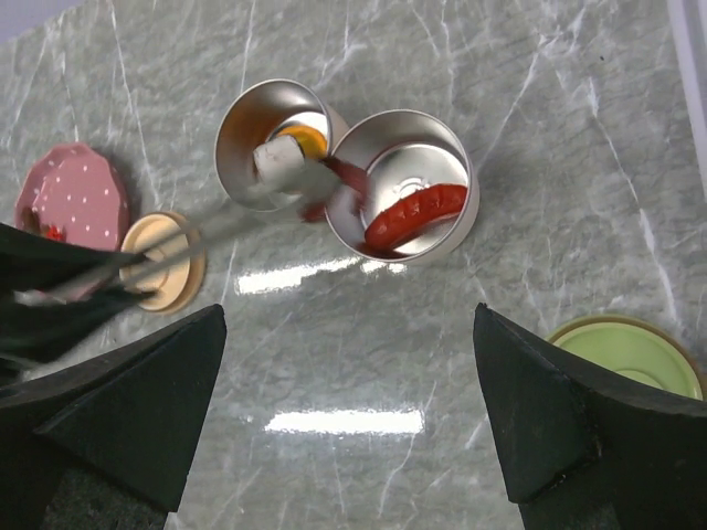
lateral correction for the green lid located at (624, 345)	right
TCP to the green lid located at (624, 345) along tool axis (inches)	2.9
